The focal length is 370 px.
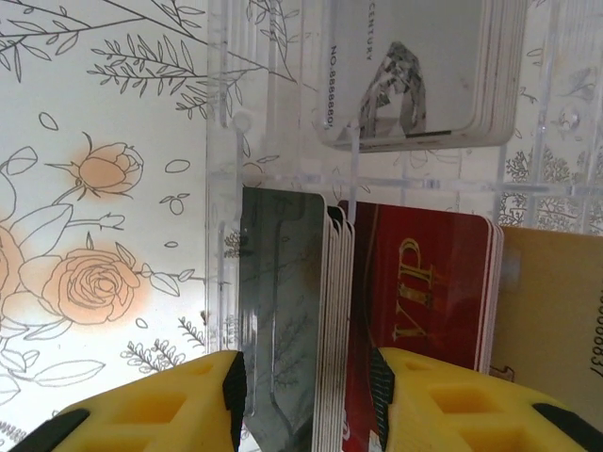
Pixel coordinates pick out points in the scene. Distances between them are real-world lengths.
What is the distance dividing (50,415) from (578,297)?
160 millimetres

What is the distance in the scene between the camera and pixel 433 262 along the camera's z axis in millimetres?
90

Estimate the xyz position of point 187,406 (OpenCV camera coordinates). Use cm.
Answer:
(-2.1, 3.2, 6.5)

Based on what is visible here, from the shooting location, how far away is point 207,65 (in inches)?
4.95

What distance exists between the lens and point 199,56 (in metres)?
0.124

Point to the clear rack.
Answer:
(221, 141)

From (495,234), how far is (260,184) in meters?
0.084

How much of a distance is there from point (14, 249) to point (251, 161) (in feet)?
0.264

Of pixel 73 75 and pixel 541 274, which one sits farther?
pixel 73 75

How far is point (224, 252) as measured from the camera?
5.37 inches

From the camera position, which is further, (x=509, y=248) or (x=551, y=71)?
(x=551, y=71)

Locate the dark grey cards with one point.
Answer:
(283, 311)

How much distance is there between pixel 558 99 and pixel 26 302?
0.244 metres

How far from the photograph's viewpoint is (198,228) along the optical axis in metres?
0.132

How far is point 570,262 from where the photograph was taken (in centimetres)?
7.9

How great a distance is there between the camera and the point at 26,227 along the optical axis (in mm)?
114

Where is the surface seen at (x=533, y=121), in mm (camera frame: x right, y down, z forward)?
(114, -51, 180)

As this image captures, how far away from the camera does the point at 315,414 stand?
0.309 ft

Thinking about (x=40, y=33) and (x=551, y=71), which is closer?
(x=40, y=33)
